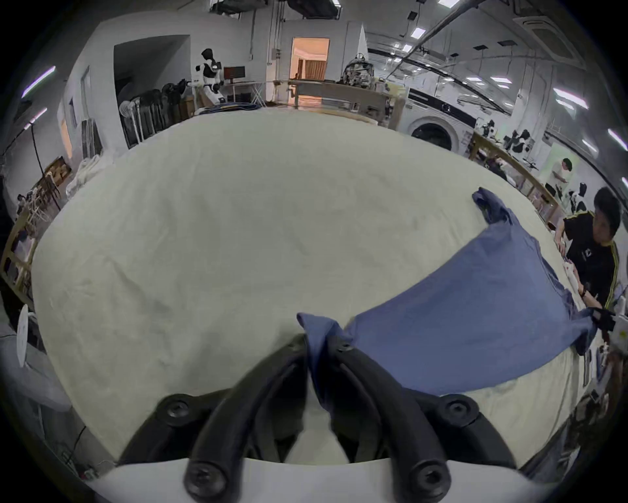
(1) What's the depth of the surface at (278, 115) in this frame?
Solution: Looks like 588 mm.
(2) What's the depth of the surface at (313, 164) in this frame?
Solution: Looks like 307 mm.
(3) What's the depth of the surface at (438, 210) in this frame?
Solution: Looks like 276 mm.
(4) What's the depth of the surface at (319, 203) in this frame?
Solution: Looks like 237 mm.
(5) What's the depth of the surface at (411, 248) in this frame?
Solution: Looks like 209 mm.
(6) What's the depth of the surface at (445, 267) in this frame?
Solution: Looks like 196 mm.
